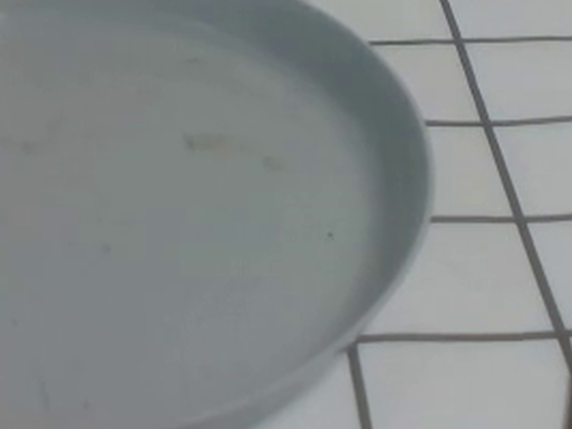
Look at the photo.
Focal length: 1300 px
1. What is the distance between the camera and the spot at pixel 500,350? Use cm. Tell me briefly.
About 31.1cm.
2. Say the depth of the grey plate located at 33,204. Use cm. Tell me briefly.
I'd say 33.6cm.
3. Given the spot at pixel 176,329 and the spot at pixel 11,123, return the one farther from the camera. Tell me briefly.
The spot at pixel 11,123, by depth.
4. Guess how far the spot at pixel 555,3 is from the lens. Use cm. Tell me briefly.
Somewhere near 42.5cm.
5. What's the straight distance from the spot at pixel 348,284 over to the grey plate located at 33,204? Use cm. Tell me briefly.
About 8.5cm.
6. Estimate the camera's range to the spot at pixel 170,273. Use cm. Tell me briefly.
Roughly 32.0cm.
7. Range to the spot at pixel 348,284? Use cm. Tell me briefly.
31.8cm.
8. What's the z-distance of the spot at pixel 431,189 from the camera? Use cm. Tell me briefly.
I'd estimate 32.4cm.
